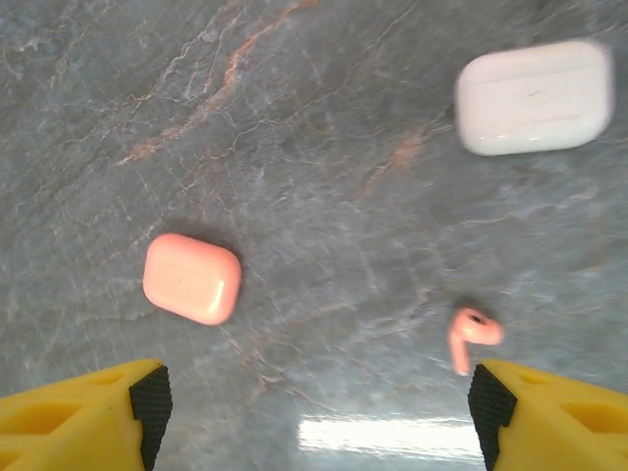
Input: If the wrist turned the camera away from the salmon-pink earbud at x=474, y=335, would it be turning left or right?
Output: left
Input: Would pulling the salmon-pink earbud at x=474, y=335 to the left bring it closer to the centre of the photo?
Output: yes
